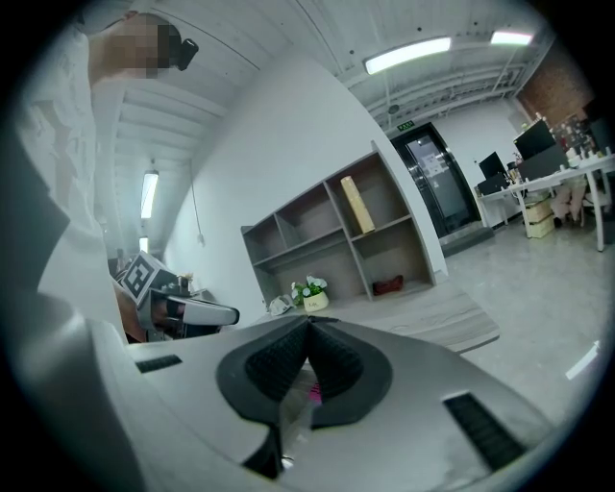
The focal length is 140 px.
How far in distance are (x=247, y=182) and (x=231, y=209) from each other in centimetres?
29.9

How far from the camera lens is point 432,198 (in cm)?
235.9

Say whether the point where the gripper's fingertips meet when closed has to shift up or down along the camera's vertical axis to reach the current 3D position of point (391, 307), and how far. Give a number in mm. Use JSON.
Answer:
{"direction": "down", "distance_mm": 183}

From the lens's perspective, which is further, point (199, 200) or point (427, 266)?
point (199, 200)

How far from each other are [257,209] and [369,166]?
0.782m

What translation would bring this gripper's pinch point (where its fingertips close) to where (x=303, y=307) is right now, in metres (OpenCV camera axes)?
(-0.021, 0.323, 0.698)

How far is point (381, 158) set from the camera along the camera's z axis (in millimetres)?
479

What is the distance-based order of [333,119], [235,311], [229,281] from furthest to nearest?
[229,281] → [333,119] → [235,311]

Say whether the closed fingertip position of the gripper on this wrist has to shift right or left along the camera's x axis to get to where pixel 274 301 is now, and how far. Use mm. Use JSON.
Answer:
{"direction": "left", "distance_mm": 203}

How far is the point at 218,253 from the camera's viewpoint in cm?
135.2

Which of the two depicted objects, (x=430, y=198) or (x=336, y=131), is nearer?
(x=336, y=131)

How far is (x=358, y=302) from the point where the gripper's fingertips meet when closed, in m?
0.612

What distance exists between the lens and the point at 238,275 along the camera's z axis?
47.74 inches

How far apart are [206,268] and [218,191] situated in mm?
960

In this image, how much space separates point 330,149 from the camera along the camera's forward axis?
70.5cm

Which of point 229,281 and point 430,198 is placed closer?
point 229,281

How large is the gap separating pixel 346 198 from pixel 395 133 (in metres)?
2.804

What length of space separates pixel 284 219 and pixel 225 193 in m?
0.812

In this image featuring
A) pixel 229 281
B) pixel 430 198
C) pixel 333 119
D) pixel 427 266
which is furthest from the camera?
pixel 430 198

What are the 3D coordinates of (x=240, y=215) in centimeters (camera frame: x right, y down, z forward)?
(-54.8, -22.1, 110.8)

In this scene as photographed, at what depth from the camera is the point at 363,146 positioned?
2.038 ft

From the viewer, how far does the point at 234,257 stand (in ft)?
3.960

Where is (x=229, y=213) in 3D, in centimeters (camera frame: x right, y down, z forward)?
(-70.4, -26.0, 119.0)

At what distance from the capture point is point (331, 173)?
28.48 inches

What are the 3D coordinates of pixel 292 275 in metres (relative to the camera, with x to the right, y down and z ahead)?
(-0.098, 0.207, 0.905)

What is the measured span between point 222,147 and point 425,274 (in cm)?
190.3

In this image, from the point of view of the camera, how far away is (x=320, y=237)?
64.9 cm
